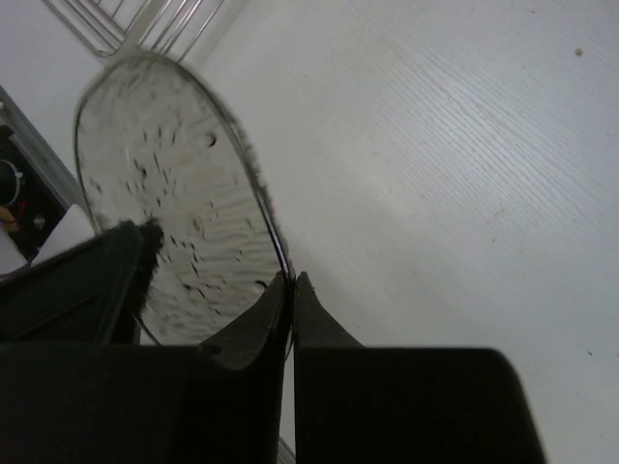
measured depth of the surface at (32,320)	0.17 m
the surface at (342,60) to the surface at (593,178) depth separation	0.07 m
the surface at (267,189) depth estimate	0.43 m
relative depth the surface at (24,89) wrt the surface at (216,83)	0.10 m
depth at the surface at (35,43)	0.54 m
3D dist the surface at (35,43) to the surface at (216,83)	0.31 m
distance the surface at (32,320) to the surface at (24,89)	0.53 m
